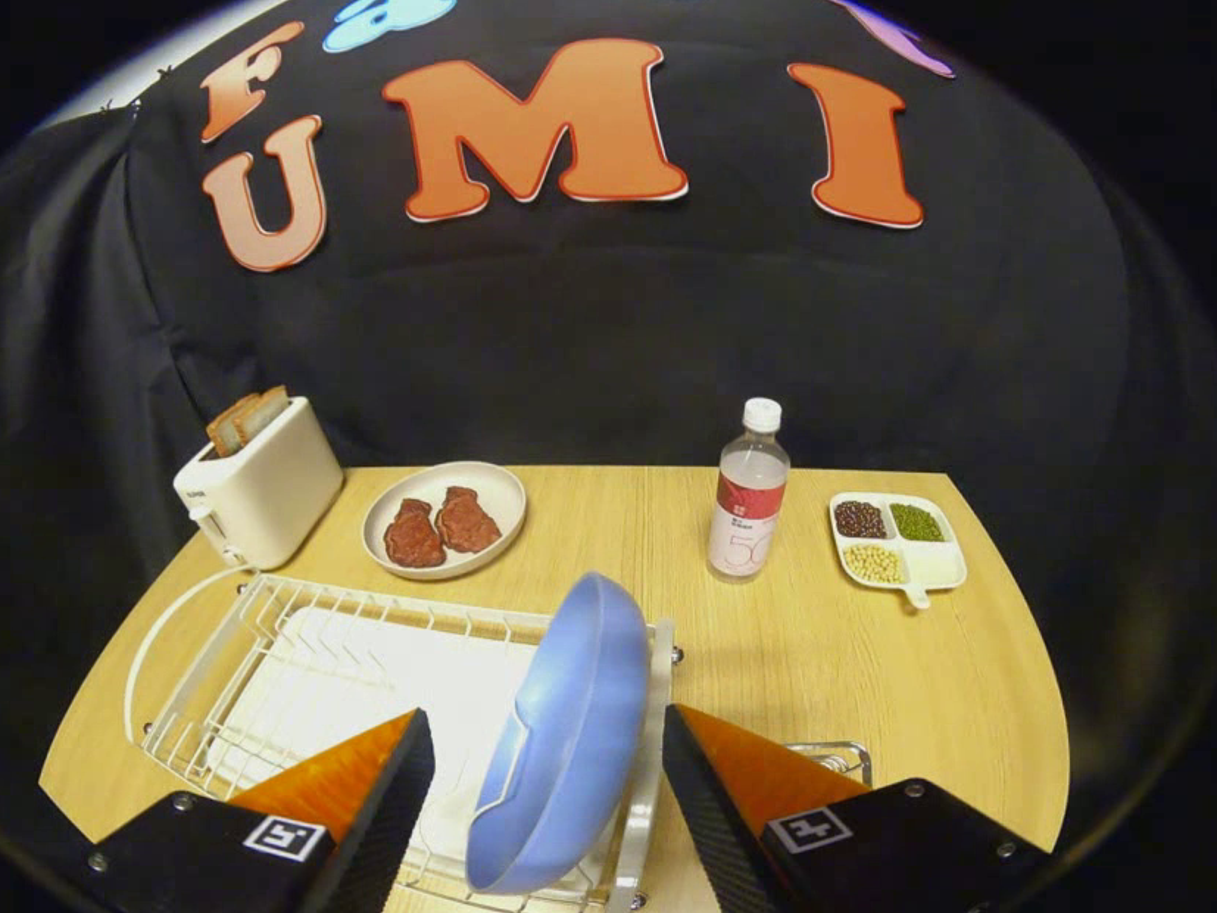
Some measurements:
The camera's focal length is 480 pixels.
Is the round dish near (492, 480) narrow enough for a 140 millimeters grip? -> no
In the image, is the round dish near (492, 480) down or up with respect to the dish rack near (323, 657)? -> up
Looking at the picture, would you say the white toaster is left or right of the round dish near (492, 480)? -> left
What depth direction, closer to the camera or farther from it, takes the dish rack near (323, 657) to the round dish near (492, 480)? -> farther
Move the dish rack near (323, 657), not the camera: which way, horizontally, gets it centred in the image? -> right
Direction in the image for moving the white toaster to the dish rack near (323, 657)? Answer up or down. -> down
